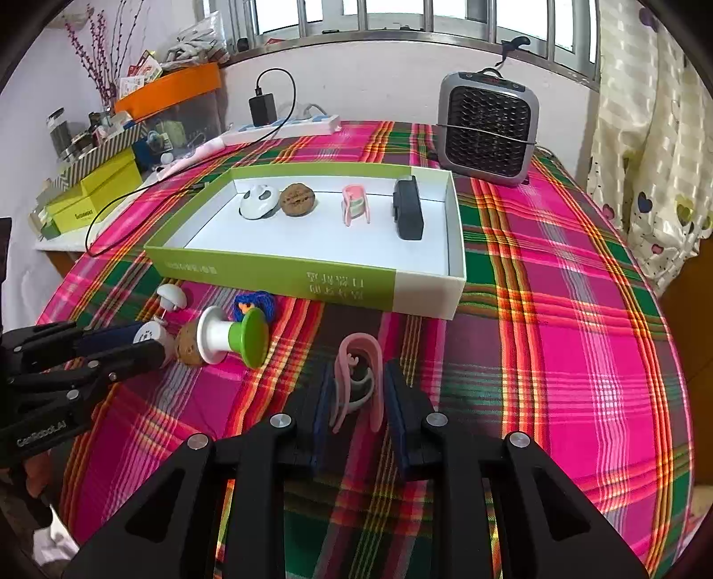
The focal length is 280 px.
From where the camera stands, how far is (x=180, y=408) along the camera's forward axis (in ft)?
0.41

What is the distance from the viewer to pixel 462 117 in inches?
9.62

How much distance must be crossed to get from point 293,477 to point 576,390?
162 mm

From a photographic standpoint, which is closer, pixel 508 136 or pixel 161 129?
pixel 508 136

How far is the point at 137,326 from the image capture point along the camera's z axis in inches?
5.47

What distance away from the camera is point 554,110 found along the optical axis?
396 millimetres

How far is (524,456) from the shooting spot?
0.179ft

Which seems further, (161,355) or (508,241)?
(508,241)

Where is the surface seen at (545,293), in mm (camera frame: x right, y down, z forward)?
(142, 2, 171)

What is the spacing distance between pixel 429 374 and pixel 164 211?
1.221 feet

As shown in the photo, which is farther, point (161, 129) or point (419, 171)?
point (161, 129)

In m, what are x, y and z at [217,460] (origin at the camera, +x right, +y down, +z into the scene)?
(-0.040, 0.049, 0.060)

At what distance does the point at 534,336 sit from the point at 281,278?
0.17 m

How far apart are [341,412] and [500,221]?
22.4 cm

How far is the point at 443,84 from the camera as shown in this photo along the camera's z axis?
236 mm

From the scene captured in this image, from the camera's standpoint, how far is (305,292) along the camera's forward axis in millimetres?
169

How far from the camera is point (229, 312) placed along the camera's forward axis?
17.4 cm

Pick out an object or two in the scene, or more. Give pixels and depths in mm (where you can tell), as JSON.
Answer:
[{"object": "grey heater", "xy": [488, 126], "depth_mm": 239}, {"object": "black block", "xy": [408, 208], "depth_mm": 197}, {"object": "green-and-white box", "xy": [285, 274], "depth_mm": 160}, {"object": "pink clip", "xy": [361, 379]}]
